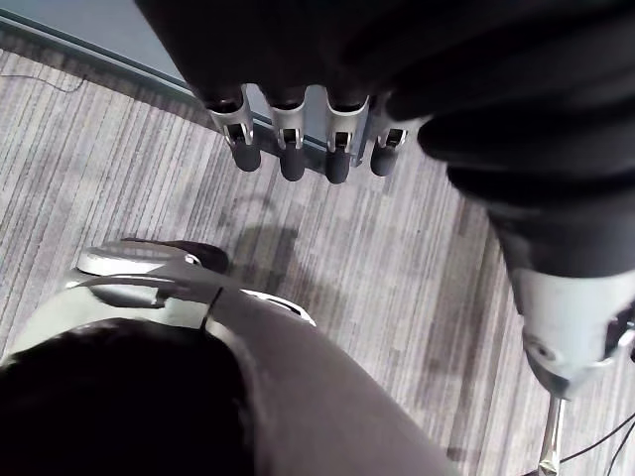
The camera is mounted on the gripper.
Question: Depth reading at pixel 247,450? No need to be exact. Tell me briefly.
Answer: In camera coordinates, pixel 247,450 has a depth of 9 cm.

Question: Between pixel 17,124 and pixel 433,210, what's closest to the camera? Tell me briefly.
Answer: Of pixel 17,124 and pixel 433,210, nearest the camera position is pixel 17,124.

Question: How far is it from pixel 80,298 over to pixel 17,124? No need to be exact. Tell me briefly.
Answer: Between pixel 80,298 and pixel 17,124, the distance is 58 cm.

